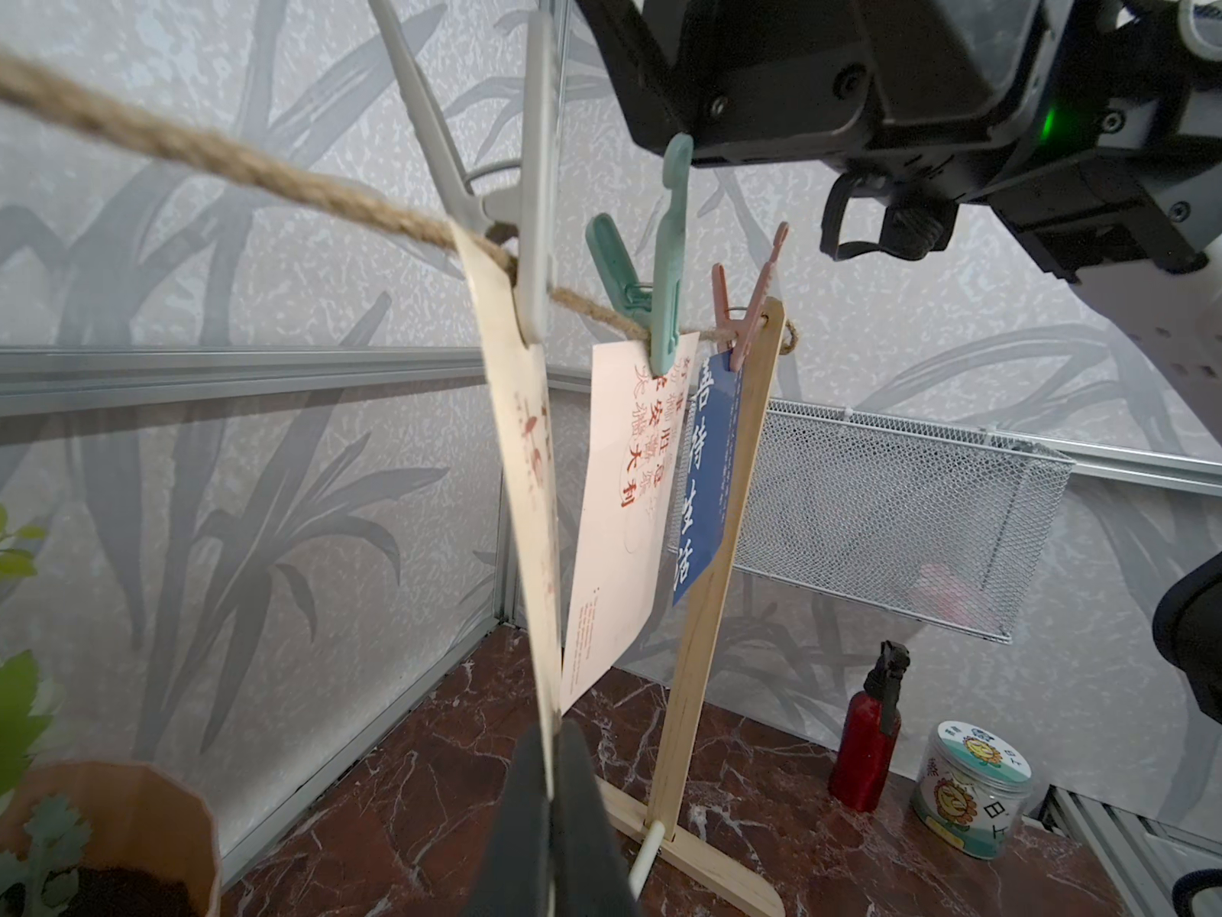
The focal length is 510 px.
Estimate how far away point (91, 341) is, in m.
0.304
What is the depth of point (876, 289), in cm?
59.9
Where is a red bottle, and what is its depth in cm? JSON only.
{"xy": [871, 724], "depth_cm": 53.4}
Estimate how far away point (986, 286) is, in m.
0.559
